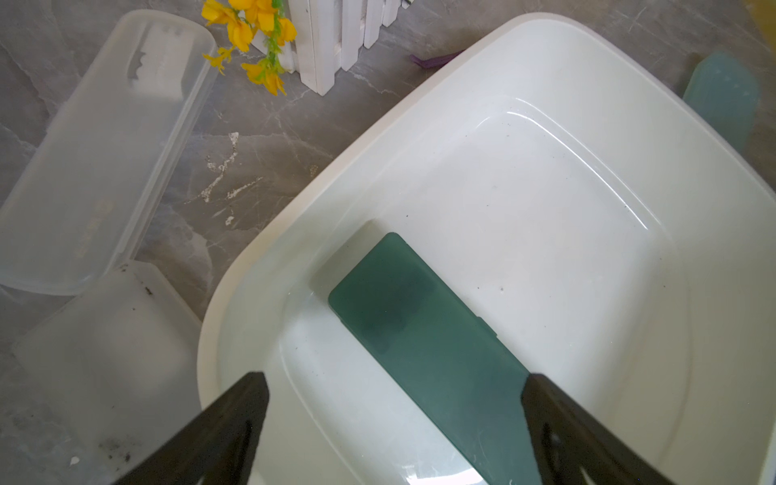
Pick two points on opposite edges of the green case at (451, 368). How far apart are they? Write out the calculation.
Actual size ≈ 7.3 cm
Edge pixels: (415, 402), (493, 331)
Size in the image = √((493 − 415)² + (402 − 331)²) = 105 px
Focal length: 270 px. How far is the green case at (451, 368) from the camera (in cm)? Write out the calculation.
Depth = focal length × actual size / size in the image = 270 × 7.3 / 105 = 18.8 cm
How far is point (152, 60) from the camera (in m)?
0.214
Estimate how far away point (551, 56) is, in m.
0.231
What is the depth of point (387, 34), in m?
0.285
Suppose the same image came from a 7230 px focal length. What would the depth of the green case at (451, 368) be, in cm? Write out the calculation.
Depth = focal length × actual size / size in the image = 7230 × 7.3 / 105 = 502.7 cm
